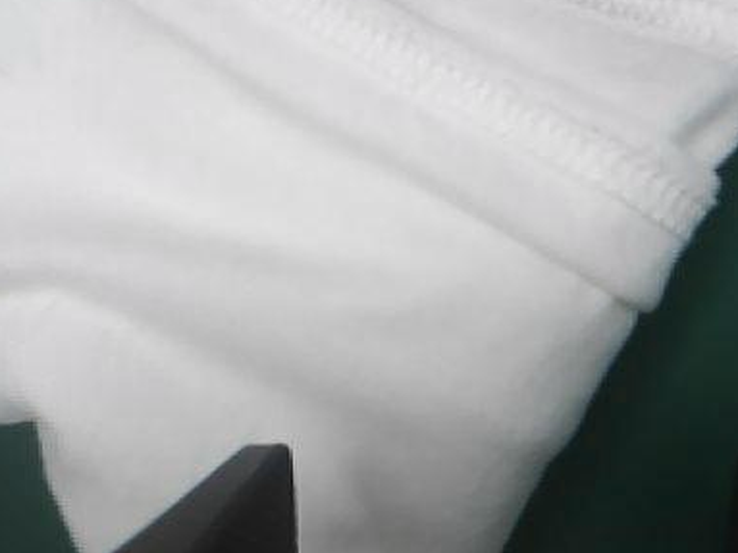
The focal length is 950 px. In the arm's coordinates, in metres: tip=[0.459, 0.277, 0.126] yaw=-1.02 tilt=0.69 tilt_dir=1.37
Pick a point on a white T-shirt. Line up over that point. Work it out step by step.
White T-shirt: pixel (320, 160)
Spot straight below the gripper: (621, 485)
Error right in the image ≈ -0.044 m
Error up in the image ≈ 0.053 m
Image right, in the arm's axes = (cos(yaw), sin(yaw)) = (cos(-1.02), sin(-1.02)) = (0.523, -0.852)
Image up, in the arm's axes = (-sin(yaw), cos(yaw)) = (0.852, 0.523)
Move = error right · image right + error up · image up = -0.044 · (0.523, -0.852) + 0.053 · (0.852, 0.523) = (0.022, 0.065) m
Target = tip + move = (0.459, 0.277) + (0.022, 0.065) = (0.481, 0.342) m
Length of the move = √(0.022² + 0.065²) = 0.069 m
Already lined up (within 0.02 m)? 0.069 ≥ 0.02, so no
